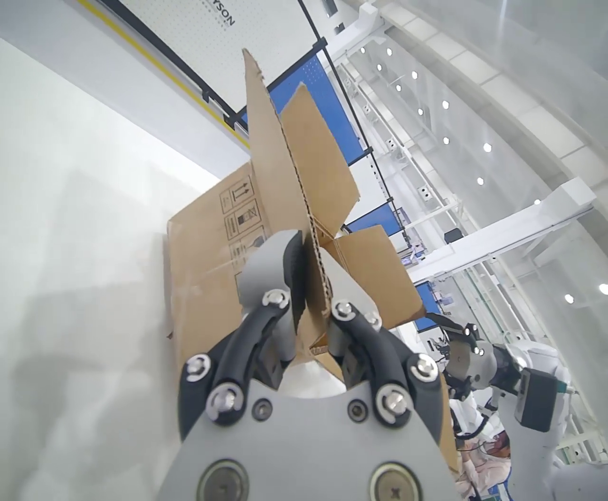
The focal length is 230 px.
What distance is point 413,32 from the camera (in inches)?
255.93

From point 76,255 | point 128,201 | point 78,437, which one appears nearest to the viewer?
point 78,437

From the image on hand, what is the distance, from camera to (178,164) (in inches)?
16.61

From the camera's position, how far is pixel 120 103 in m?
1.172

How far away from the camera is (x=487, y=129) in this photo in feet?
18.799

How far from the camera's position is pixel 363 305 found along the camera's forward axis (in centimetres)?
9.1

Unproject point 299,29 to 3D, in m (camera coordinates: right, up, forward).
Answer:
(-0.100, 1.820, 1.773)

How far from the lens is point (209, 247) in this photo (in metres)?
0.227

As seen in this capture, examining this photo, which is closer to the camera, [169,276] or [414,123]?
[169,276]

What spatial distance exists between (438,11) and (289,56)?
24.584ft

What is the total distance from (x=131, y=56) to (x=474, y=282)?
323.60 inches

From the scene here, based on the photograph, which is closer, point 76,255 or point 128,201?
point 76,255

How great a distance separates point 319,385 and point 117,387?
40.2 cm

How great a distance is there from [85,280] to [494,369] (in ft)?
1.783

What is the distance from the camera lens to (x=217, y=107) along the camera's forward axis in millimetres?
2212

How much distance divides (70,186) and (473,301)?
8.152 meters

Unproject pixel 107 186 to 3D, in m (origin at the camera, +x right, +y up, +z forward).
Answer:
(-0.267, 0.084, 0.284)

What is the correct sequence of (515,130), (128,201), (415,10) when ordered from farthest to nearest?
(415,10) → (515,130) → (128,201)

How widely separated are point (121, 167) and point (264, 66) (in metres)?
2.239

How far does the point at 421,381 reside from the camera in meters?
0.067

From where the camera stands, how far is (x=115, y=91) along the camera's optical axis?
1169mm

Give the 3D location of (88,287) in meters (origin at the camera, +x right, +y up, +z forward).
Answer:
(-0.232, -0.039, 0.224)

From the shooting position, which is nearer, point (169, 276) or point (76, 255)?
point (76, 255)
